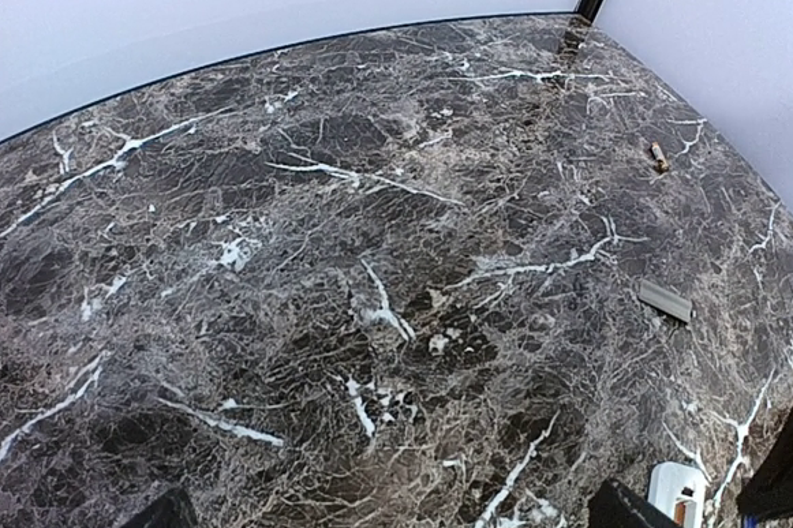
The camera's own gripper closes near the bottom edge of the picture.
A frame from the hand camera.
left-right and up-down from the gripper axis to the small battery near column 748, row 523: Right by 20.9 centimetres, down by 12.3 centimetres
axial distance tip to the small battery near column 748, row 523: 4.9 centimetres
